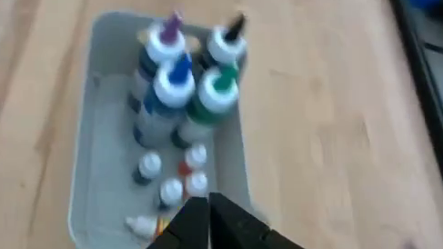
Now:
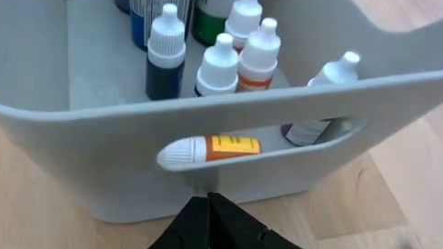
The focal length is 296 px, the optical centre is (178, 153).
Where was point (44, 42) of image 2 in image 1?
[84, 135]
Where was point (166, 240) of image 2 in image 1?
on the gripper
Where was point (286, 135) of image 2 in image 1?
hidden
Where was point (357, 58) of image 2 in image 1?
hidden
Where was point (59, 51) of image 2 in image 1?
[90, 130]
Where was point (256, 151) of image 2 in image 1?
hidden
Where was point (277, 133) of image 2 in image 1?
hidden
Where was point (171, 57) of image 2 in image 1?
[150, 163]
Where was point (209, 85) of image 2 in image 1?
[165, 186]
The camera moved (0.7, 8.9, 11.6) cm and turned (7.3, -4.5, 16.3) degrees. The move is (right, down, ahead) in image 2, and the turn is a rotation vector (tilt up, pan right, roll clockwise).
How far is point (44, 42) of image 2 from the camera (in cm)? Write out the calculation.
Match in image 1: (84, 135)
Lens distortion: small
With the camera's turn undone = (84, 135) rotated by (-7.3, 4.5, -16.3) degrees = (112, 196)
Parallax in y = 196 - 42 = 154 px
Pixels from centre = 196 - 153 = 43 px
Depth = (focal length * move down - pixels from centre * move ahead) / parallax = (296 * 8.9 - 43 * 11.6) / 154 = (2634.4 - 498.8) / 154 = 2135.6 / 154 = 13.9 cm
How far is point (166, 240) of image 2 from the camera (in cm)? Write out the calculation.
Match in image 1: it moves with the camera, so can't triangulate
Depth ≈ 6.9 cm
